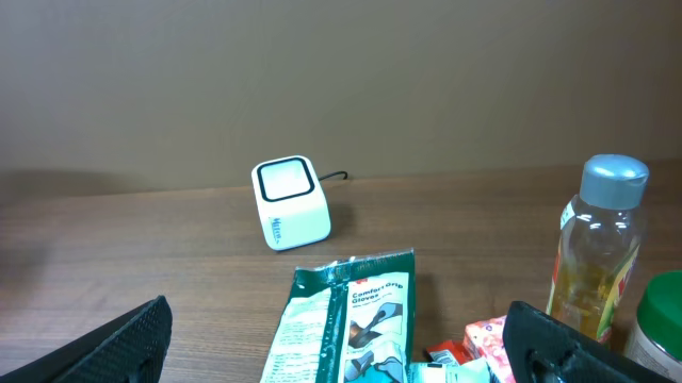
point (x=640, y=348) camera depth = 0.22 metres
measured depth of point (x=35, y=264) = 0.52 metres
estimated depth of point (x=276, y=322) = 0.35 metres
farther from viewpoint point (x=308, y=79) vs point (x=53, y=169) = Point (x=53, y=169)
